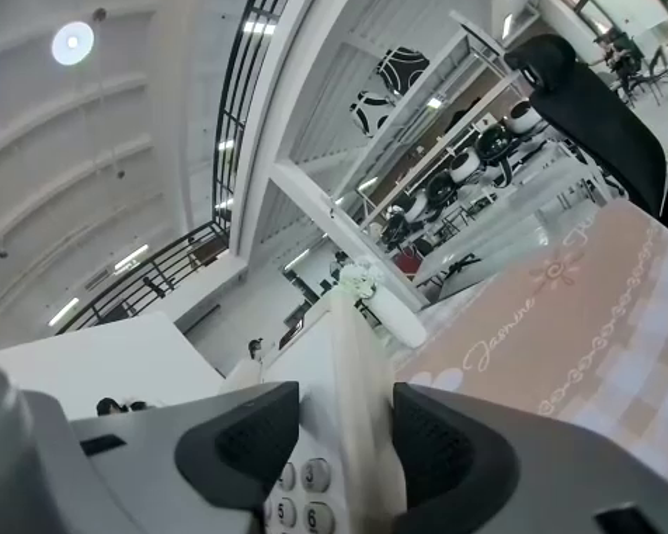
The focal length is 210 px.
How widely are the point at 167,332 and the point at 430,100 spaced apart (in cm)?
356.9

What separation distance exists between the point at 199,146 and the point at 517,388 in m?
7.50

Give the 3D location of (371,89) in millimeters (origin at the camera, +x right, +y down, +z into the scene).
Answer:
(521, -2683, 2655)

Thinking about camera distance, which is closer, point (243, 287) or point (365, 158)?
point (365, 158)

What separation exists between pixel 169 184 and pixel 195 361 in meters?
5.45

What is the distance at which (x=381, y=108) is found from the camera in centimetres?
153.1

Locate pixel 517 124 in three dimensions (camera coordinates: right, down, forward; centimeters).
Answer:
(117.4, -96.1, 96.5)

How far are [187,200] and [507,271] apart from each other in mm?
6764

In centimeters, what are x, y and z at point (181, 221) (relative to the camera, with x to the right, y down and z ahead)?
(-479.0, -148.1, 587.8)

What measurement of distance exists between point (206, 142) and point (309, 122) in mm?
4758

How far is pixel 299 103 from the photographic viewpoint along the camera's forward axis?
5.654 ft

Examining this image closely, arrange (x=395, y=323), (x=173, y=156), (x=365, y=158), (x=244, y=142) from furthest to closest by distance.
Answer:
1. (x=173, y=156)
2. (x=244, y=142)
3. (x=365, y=158)
4. (x=395, y=323)

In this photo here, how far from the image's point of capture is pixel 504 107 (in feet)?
10.56

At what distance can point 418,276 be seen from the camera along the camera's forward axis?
2.27 m

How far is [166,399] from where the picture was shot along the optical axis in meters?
1.56

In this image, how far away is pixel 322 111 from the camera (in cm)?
247.2

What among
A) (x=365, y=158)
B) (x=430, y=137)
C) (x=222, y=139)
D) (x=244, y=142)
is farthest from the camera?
(x=430, y=137)

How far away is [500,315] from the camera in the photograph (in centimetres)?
32.8

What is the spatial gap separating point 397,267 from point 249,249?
2.84m

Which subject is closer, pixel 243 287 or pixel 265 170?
pixel 265 170

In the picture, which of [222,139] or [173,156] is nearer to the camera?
[222,139]

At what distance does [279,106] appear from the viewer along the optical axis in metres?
1.78

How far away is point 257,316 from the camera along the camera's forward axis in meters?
4.90
